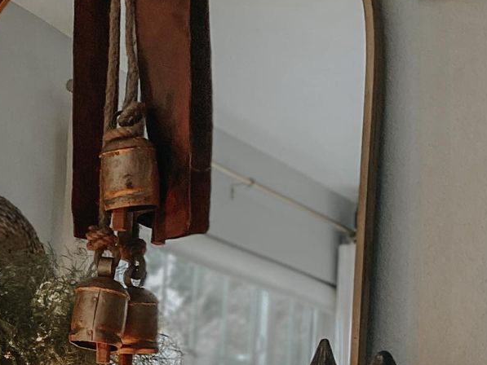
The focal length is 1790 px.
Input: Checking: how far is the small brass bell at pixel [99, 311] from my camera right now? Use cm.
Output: 163
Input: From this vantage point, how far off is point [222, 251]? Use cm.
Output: 173
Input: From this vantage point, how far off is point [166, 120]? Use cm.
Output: 167
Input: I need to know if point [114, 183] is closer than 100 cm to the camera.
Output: No
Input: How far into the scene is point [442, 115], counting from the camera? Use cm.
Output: 165
